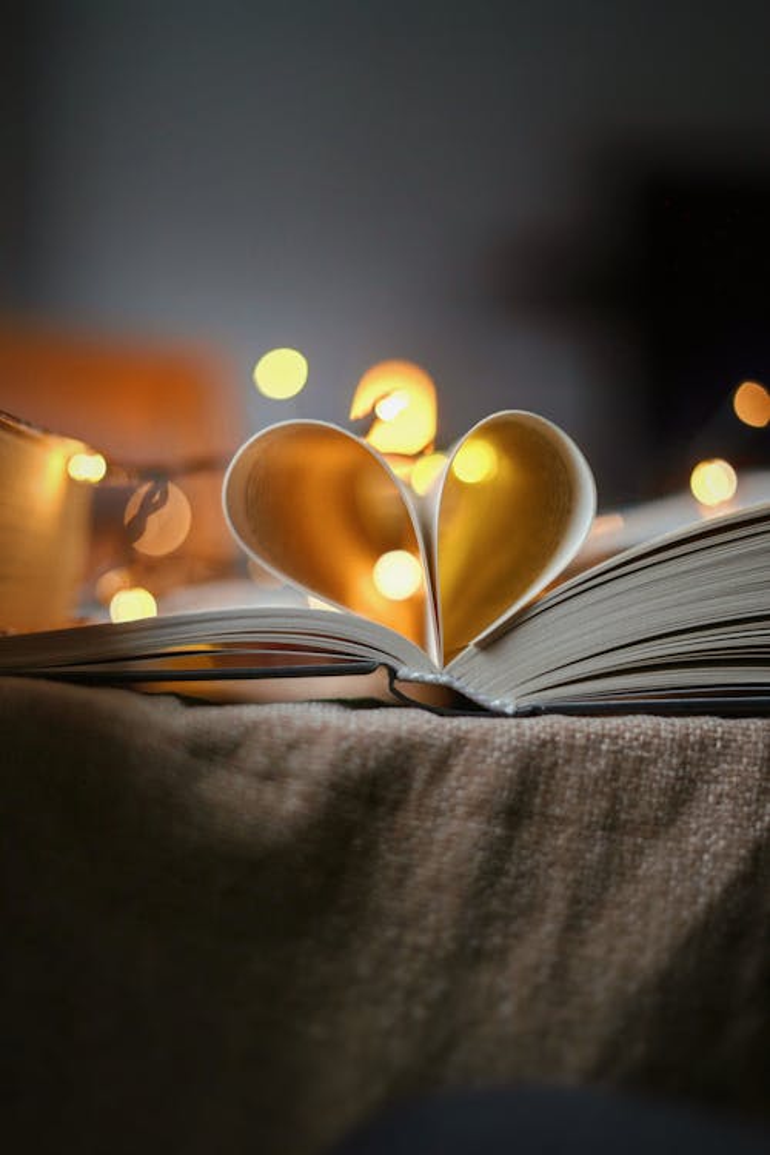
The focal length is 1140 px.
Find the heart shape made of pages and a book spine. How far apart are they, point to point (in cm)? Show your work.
Heart shape made of pages: pixel (445, 530), depth ≈ 34.6 cm
Book spine: pixel (458, 689), depth ≈ 27.7 cm
Gap in the image plane ≈ 4.1 cm
Depth gap = 34.6 - 27.7 = 6.9 cm
Distance = sqrt(gap in the image plane^2 + depth gap^2) = sqrt(4.1^2 + 6.9^2) = 8.0 cm
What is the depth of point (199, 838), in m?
0.26
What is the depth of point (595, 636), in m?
0.28
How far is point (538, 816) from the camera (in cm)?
25.8
